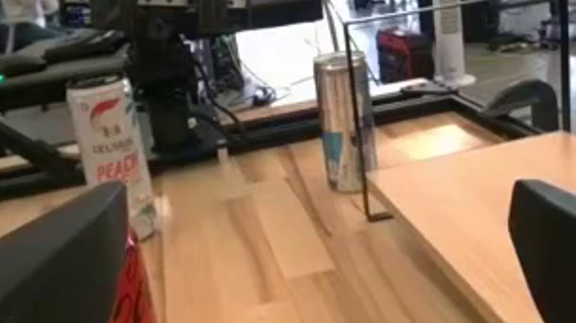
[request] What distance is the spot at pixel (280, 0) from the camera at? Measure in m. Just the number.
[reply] 1.154
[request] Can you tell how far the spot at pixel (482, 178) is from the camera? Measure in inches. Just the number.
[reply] 20.1
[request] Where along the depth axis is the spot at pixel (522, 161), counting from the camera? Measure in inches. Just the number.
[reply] 20.7
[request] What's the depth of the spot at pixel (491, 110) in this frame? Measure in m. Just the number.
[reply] 0.718
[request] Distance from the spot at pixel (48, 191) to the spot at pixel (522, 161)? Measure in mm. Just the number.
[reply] 535
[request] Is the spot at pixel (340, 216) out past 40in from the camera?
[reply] No.
